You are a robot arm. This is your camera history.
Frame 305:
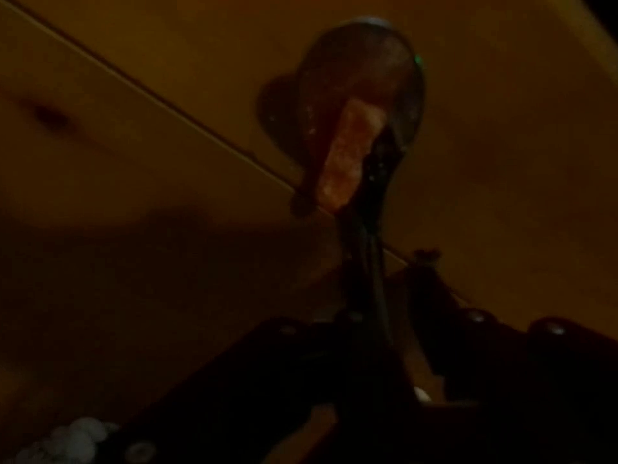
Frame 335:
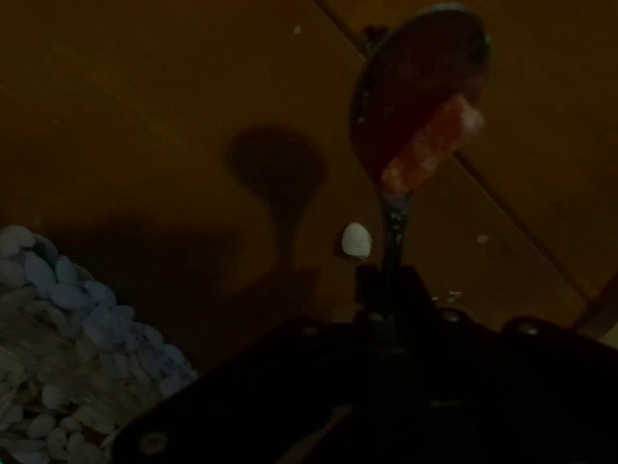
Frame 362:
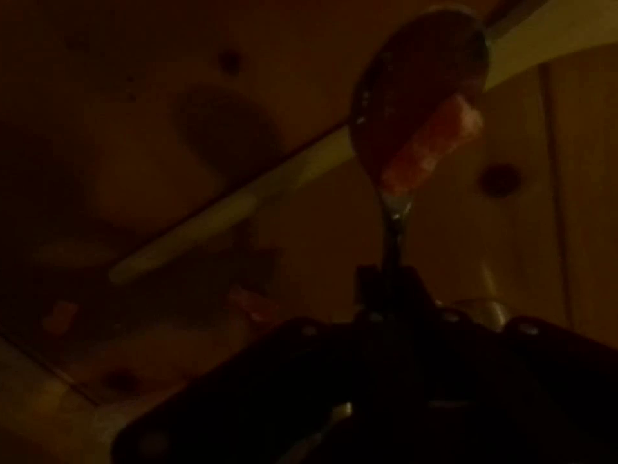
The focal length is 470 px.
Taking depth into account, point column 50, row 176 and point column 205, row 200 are 6.5 centimeters apart.
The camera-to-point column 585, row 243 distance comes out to 22.3 centimeters.
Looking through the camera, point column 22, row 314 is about 25.5 centimeters away.
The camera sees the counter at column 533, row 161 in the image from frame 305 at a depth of 14.7 centimeters.
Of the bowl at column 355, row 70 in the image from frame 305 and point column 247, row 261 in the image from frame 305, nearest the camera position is the bowl at column 355, row 70 in the image from frame 305.
